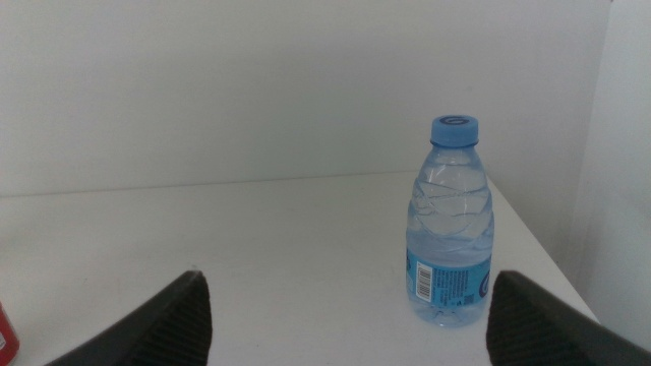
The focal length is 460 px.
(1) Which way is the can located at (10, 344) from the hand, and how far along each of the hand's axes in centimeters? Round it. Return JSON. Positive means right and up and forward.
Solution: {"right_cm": -25, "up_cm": -17, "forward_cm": 19}
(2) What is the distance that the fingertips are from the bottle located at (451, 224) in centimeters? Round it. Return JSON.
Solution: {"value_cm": 23}
